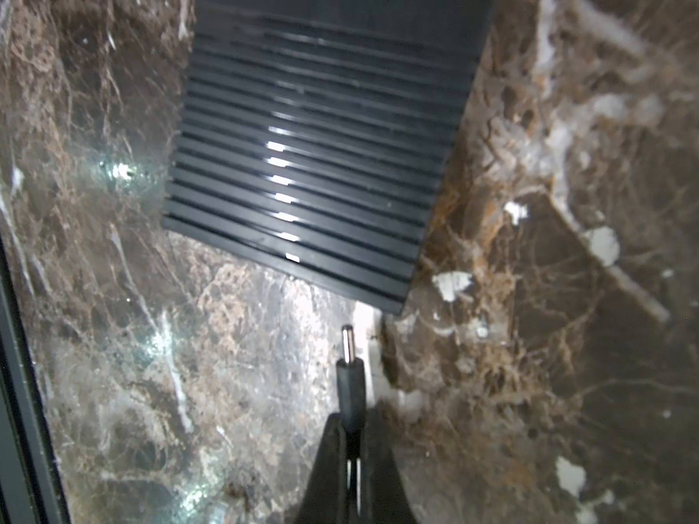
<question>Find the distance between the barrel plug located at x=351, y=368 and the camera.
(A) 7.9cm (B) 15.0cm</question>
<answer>(A) 7.9cm</answer>
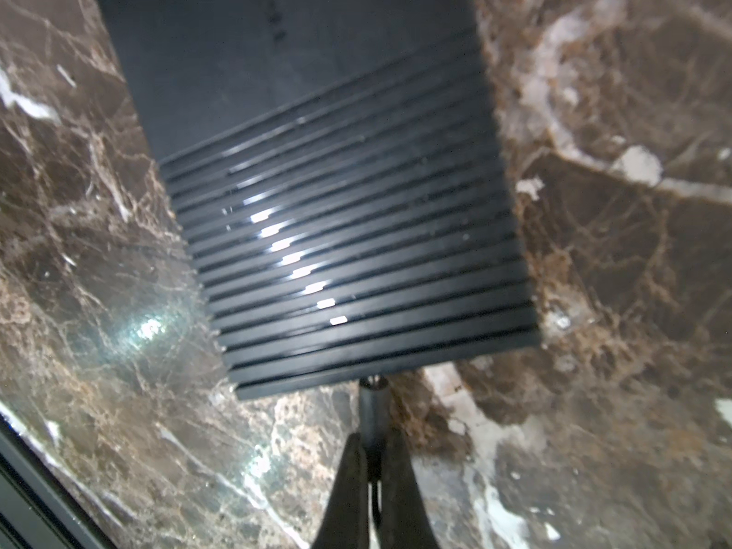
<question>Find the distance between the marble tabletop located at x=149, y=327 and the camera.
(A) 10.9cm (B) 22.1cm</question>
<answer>(A) 10.9cm</answer>
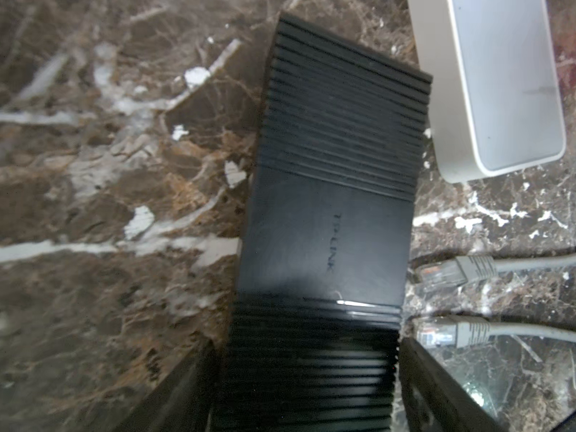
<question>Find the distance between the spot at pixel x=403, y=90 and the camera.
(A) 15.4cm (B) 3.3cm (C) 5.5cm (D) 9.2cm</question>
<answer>(D) 9.2cm</answer>
